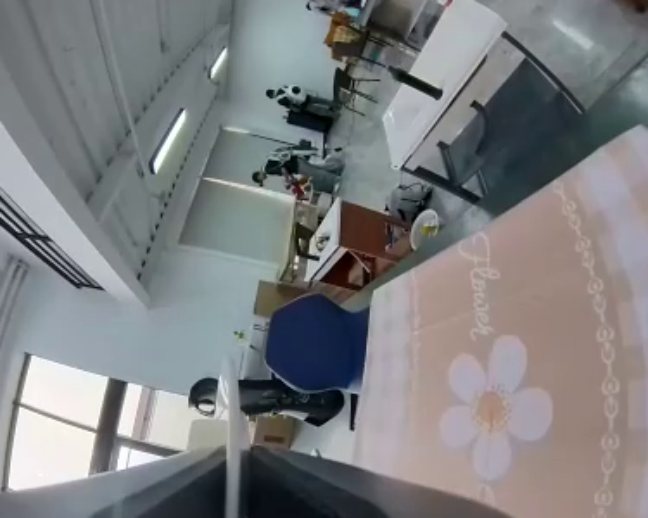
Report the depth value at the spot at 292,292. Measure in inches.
Around 155.4 in.
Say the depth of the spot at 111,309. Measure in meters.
About 2.861 m from the camera.
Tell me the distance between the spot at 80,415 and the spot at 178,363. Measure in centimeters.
Looks like 178.1 cm.
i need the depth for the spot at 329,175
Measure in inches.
Maybe 177.2 in.
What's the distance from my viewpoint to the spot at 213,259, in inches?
149.4 in or so.
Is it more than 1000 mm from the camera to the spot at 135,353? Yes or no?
Yes.
